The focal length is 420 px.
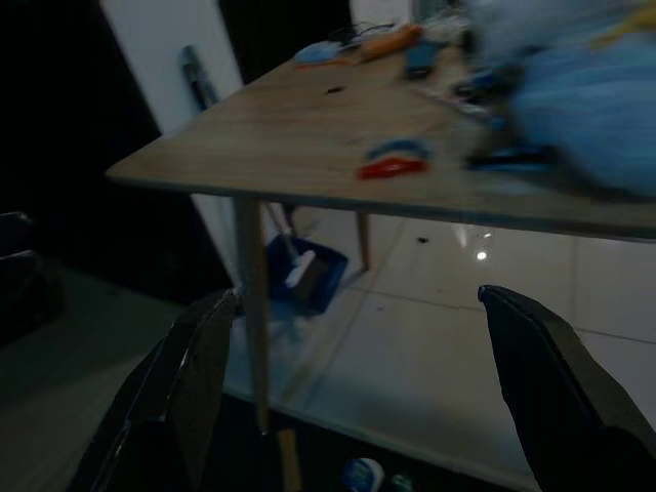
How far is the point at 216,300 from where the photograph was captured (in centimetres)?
9.7

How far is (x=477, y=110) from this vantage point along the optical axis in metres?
0.449

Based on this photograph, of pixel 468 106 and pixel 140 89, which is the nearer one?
pixel 468 106

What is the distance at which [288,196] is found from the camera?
39.7 cm

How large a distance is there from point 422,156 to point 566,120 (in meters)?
0.120

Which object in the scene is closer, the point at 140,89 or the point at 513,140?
the point at 513,140

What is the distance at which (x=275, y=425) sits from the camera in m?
0.944

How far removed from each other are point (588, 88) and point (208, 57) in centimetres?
96.1

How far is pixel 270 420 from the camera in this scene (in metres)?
0.955

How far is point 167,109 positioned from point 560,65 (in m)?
0.873

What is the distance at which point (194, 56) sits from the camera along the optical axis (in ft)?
3.212

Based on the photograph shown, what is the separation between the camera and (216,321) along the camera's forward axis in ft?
0.301

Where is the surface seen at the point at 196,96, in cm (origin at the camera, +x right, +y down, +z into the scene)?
(-32.3, -35.1, 102.3)

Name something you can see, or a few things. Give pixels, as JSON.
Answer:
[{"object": "blue dustpan", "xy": [325, 288]}]

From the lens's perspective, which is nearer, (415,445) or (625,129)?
(625,129)

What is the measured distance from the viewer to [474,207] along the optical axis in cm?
30.9

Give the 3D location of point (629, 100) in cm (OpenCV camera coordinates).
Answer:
(19.4, -8.9, 26.7)

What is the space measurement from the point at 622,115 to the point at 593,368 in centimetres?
26.6
